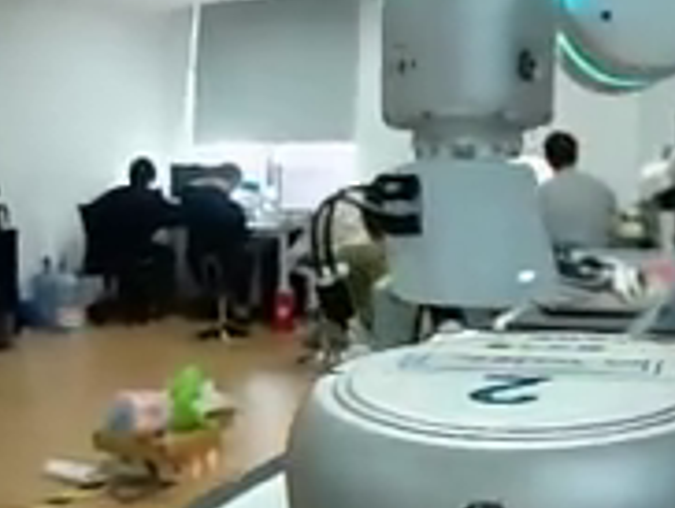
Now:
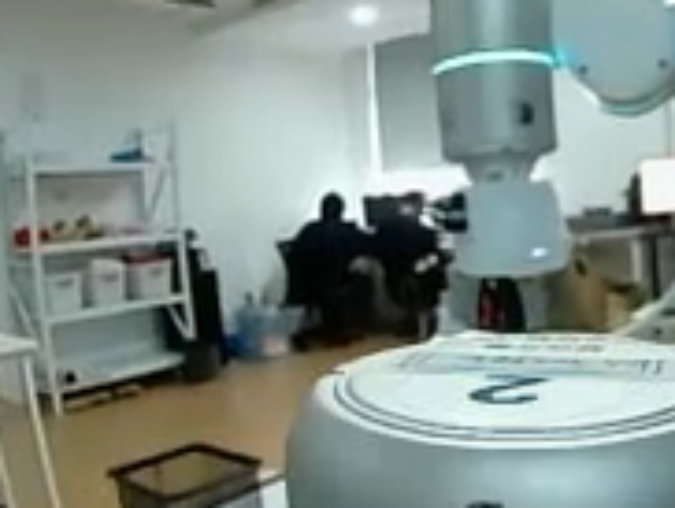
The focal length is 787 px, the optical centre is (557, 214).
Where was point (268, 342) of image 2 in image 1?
[63, 313]
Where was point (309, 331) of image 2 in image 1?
[105, 303]
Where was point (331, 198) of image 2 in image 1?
[141, 163]
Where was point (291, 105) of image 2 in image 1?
[108, 60]
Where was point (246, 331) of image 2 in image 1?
[41, 299]
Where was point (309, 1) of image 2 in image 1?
out of view
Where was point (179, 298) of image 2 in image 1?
out of view
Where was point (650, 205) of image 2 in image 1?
hidden
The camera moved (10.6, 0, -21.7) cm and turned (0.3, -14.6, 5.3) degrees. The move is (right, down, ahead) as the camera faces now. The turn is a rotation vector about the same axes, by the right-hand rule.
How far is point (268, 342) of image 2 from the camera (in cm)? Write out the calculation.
Match in image 1: (63, 313)
Lens distortion: too large to triangulate
Estimated depth ≈ 534.7 cm
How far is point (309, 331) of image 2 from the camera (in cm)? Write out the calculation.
Match in image 1: (105, 303)
Lens distortion: too large to triangulate
Estimated depth ≈ 572.6 cm
